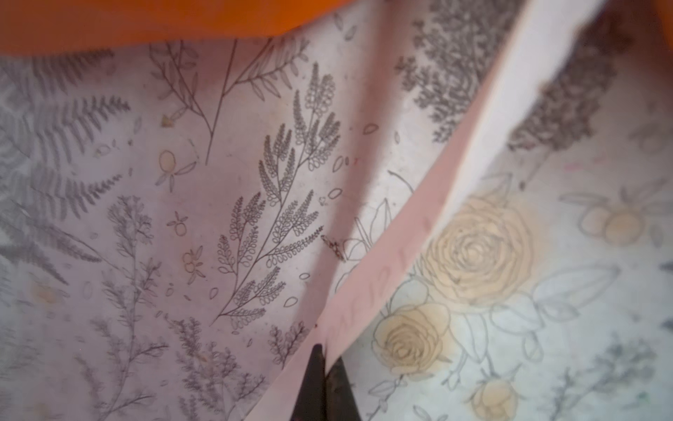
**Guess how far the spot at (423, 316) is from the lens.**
Roughly 9.2 cm.

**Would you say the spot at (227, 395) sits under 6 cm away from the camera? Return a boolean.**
False

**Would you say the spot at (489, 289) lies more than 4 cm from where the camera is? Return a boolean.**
True

